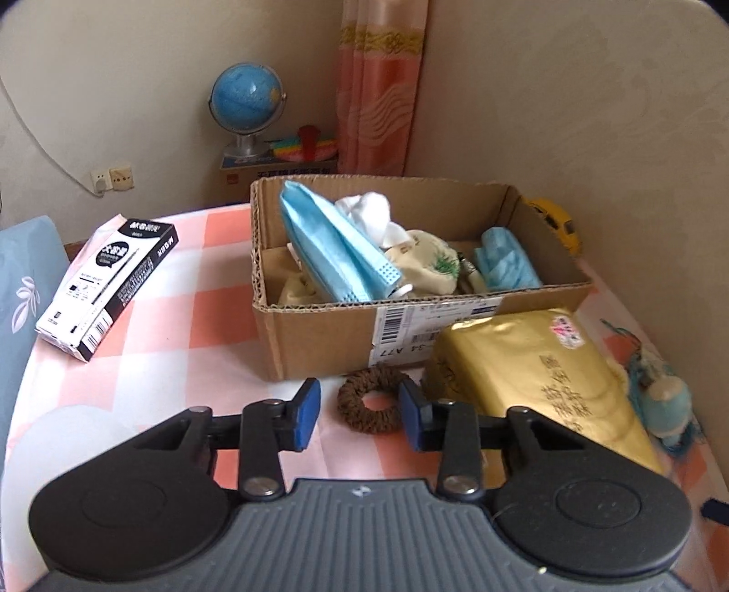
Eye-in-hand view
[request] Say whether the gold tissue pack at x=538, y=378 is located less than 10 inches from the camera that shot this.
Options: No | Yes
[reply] Yes
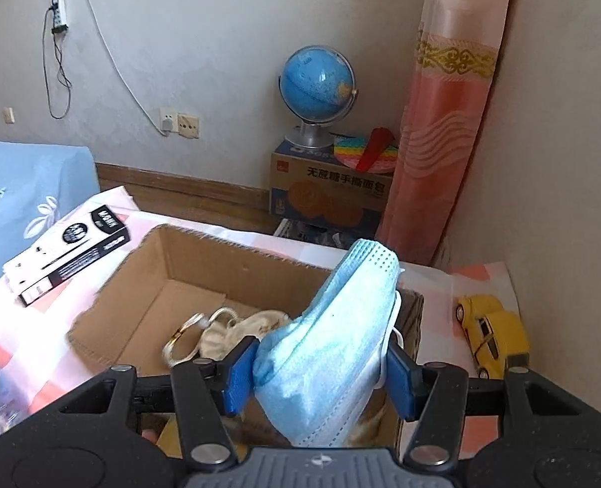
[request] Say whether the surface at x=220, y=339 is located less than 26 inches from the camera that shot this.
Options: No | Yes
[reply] Yes
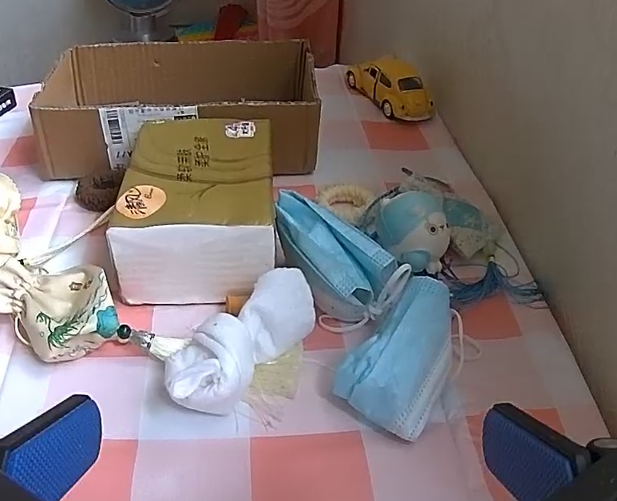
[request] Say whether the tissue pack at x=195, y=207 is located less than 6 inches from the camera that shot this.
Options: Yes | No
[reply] No
